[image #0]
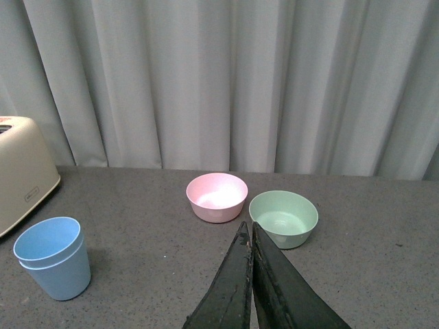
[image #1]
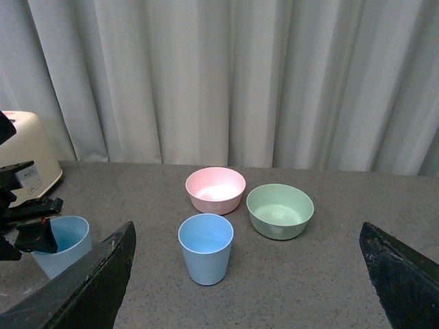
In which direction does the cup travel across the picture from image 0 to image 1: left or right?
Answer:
right
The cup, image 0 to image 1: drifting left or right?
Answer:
right
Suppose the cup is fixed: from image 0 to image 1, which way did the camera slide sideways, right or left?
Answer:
left
